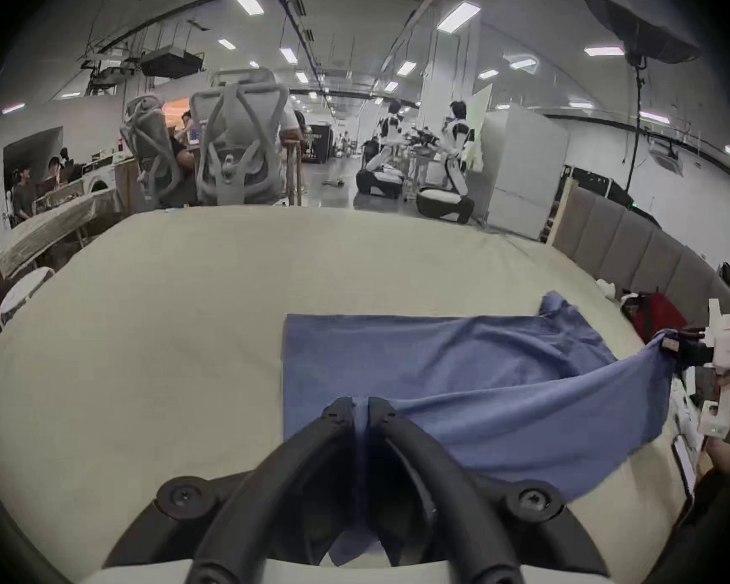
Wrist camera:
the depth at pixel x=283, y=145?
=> 121.5 centimeters
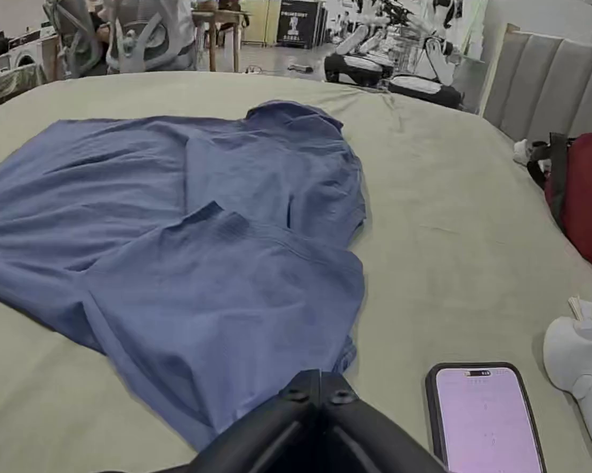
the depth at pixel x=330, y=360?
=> 18.6 centimeters
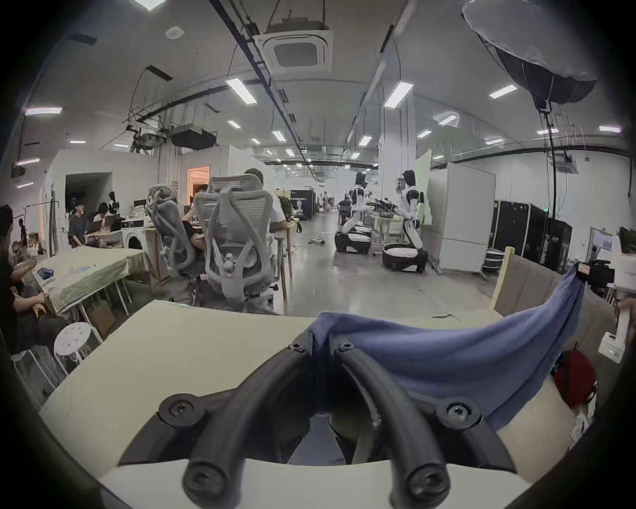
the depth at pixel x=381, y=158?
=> 505.9 centimeters
